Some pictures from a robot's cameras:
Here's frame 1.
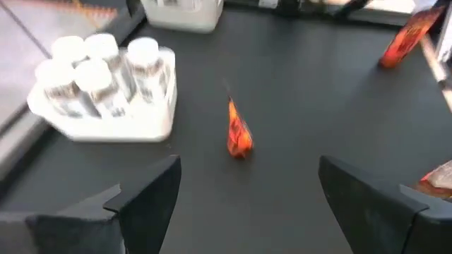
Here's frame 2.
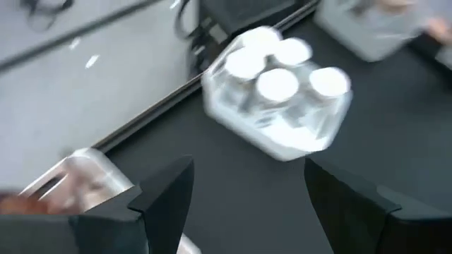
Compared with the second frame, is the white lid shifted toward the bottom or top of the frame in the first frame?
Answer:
Top
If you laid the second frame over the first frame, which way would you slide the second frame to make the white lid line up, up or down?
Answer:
Up
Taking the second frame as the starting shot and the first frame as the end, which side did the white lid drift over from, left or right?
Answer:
Right
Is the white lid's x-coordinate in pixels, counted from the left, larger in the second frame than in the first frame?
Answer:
Yes
